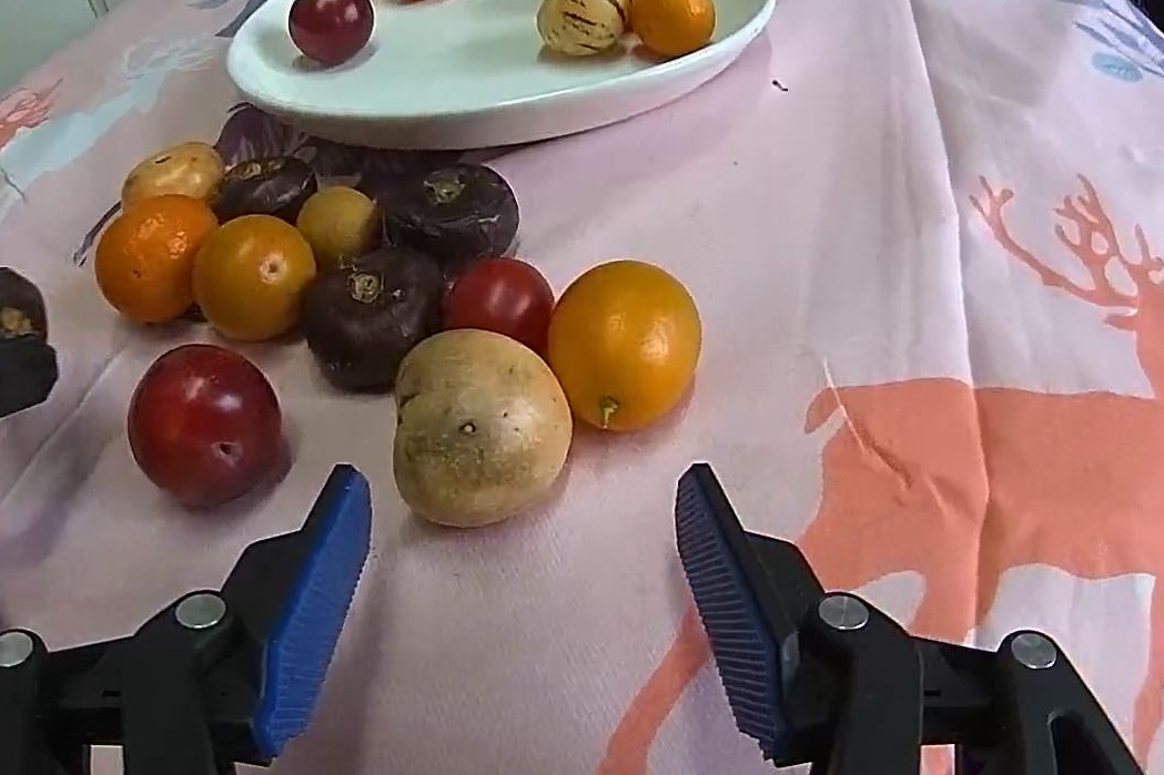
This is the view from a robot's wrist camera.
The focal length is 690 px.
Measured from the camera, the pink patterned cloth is 153 mm away.
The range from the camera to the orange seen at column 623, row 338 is 146 mm.
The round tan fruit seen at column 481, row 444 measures 35 mm across.
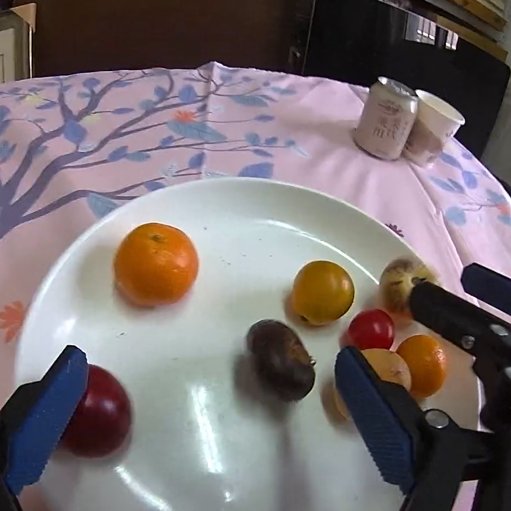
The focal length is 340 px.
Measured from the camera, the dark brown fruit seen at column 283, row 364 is 141 mm away.
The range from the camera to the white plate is 127 mm.
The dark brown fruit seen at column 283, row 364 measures 25 mm across.
